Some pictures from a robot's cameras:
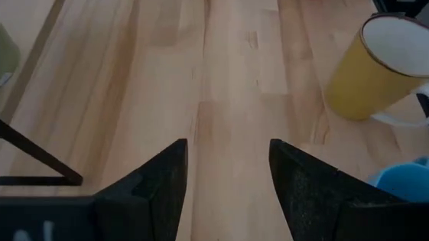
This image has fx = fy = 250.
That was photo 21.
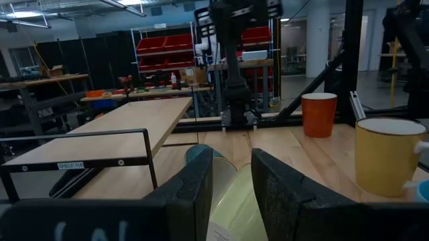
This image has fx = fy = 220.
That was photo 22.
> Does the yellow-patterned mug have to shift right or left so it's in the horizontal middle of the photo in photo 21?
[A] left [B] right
A
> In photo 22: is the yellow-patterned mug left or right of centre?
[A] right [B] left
A
